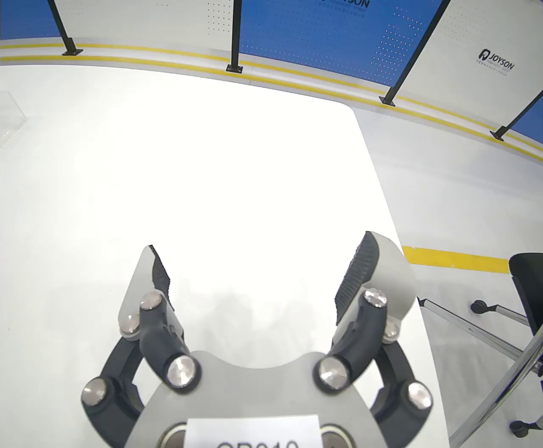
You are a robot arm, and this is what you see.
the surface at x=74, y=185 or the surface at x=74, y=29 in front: The surface at x=74, y=185
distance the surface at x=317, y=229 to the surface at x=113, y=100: 40 centimetres
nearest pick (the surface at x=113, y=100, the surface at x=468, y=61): The surface at x=113, y=100
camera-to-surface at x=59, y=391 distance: 13 centimetres
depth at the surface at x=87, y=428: 12 centimetres
